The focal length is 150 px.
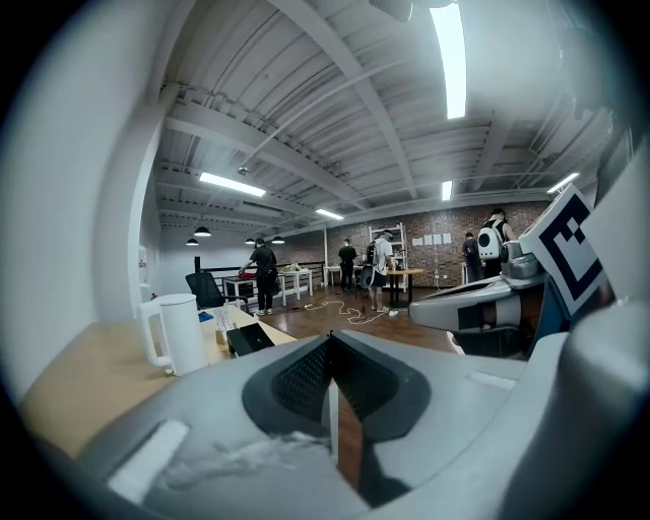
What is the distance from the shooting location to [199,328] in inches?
14.27

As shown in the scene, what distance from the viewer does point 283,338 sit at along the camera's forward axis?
0.581 m

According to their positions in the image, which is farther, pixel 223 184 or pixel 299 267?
pixel 299 267

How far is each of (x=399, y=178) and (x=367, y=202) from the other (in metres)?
1.498

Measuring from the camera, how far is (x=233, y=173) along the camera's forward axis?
2742 mm

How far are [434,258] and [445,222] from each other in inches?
42.74

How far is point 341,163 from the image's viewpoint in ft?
9.219

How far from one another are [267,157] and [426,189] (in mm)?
4010

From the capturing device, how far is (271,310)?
2.966m

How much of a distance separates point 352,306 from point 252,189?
306.0cm

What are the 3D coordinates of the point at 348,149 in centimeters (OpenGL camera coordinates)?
(38.4, 187.4, -239.3)

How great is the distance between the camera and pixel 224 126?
1.354 metres

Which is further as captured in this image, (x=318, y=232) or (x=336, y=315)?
(x=318, y=232)

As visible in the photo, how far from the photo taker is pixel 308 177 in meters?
2.689

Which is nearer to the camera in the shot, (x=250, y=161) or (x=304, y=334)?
(x=304, y=334)

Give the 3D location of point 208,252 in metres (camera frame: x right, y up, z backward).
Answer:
(-3.976, 0.098, -4.405)

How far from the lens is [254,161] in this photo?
2520mm

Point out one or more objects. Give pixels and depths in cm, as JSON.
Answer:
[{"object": "telephone", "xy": [249, 338], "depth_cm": 42.1}]
